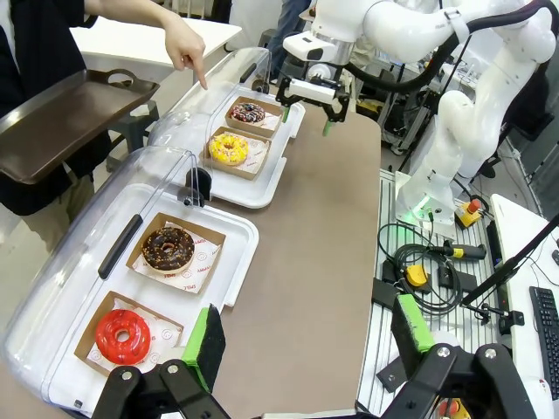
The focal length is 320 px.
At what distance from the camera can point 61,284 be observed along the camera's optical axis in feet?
0.993

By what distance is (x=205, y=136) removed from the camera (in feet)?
1.792

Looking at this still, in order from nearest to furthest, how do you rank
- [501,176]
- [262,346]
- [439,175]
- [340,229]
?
1. [262,346]
2. [340,229]
3. [439,175]
4. [501,176]

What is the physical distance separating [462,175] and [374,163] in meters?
1.616

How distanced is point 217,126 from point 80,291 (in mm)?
613

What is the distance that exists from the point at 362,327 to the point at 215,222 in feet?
1.135

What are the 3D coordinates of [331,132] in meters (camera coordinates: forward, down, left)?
(0.914, -0.242, -0.157)

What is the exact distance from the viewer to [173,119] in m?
0.561

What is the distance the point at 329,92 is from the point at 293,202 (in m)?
0.286

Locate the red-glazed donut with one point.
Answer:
[123,335]

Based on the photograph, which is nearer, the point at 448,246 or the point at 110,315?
the point at 110,315

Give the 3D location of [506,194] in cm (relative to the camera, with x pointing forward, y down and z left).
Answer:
(240.9, -17.8, -210.9)

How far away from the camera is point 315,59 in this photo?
494 millimetres

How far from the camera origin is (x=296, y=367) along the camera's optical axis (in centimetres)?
48.2

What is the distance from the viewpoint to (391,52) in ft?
1.516

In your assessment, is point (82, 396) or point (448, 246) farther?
point (448, 246)

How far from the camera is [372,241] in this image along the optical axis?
681mm

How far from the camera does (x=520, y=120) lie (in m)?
1.811
